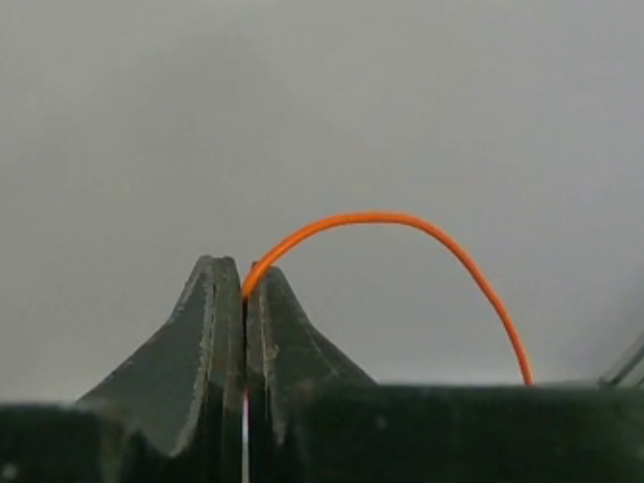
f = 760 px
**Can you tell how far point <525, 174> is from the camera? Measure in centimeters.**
Close to 59.6 cm.

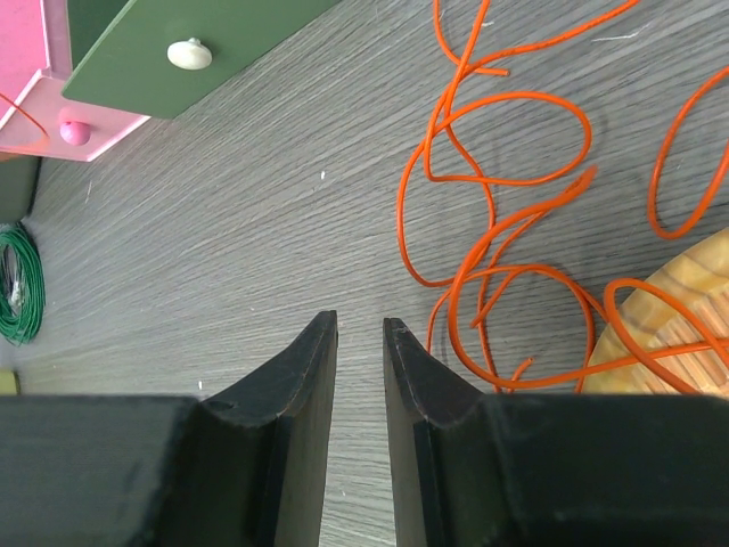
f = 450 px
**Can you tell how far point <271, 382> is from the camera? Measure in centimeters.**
Close to 8.7 cm.

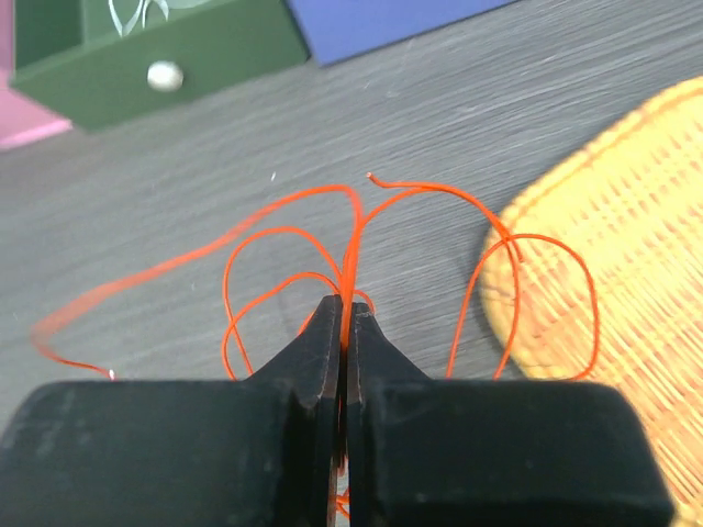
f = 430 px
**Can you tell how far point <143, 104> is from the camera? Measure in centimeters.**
Close to 30.7 cm.

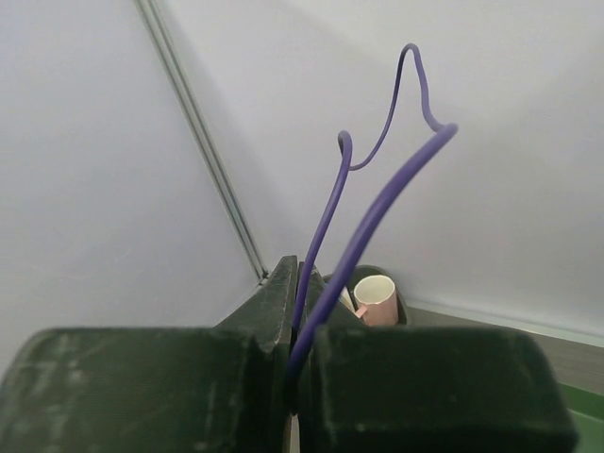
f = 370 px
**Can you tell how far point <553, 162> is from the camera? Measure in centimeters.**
Close to 54.9 cm.

